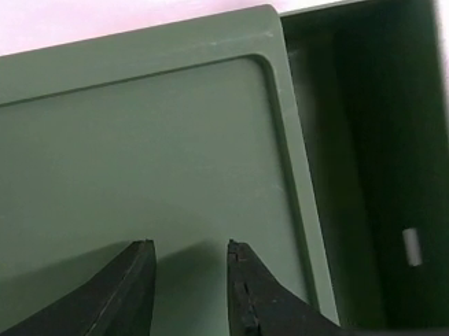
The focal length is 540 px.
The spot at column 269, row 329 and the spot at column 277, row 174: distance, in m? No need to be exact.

Straight line: 0.07 m.

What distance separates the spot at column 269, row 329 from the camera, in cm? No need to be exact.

Roughly 8 cm from the viewpoint.

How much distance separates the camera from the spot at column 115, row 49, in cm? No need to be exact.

Roughly 14 cm from the viewpoint.

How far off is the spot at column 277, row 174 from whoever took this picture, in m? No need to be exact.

About 0.15 m.

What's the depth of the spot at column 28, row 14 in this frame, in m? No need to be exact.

Looks like 0.33 m.

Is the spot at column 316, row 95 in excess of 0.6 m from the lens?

nope

